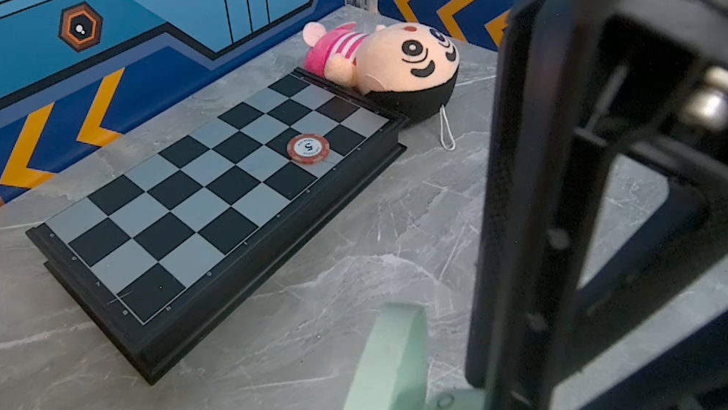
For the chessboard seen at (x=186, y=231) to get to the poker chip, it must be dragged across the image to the right.
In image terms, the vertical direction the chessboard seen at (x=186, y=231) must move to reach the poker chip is up.
